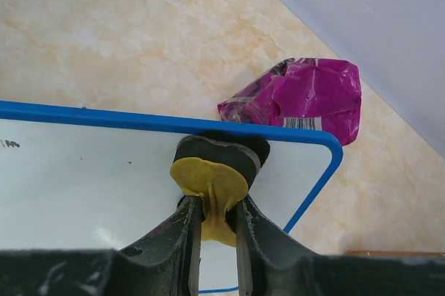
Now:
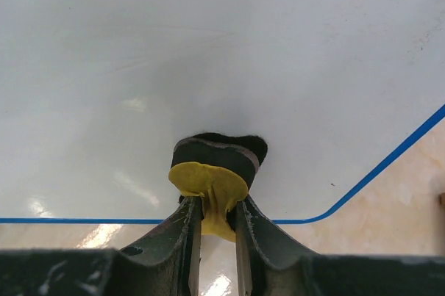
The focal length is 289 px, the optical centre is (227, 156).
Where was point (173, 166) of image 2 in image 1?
moved
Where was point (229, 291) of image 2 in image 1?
out of view
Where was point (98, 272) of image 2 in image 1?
on the gripper
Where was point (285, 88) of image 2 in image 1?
hidden
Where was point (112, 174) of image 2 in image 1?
hidden
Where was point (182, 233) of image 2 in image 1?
on the gripper
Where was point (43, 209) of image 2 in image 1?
hidden
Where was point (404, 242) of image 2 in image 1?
hidden
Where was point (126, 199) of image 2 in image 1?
hidden
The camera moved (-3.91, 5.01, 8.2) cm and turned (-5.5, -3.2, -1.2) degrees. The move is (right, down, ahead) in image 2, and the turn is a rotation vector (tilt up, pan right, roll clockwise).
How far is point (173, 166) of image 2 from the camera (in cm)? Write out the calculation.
Match in image 1: it moved, so can't triangulate
Depth by eye: about 11.8 cm
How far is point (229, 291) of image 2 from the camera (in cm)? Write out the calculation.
Match in image 1: out of view, so can't triangulate
Depth by eye: about 21.6 cm
